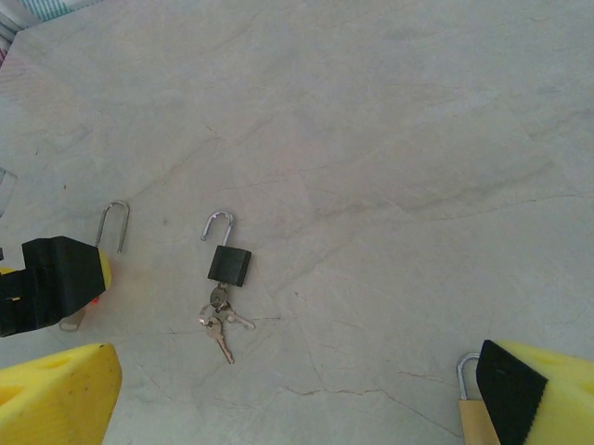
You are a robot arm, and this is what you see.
- With respect to the TCP, which is closer, the black padlock located at <229, 264> or the brass padlock located at <469, 412>? Format: JSON
- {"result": "brass padlock"}
